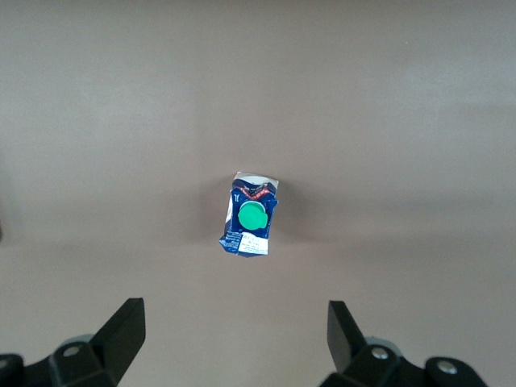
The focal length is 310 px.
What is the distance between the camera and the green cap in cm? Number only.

37.1

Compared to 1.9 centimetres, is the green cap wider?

yes

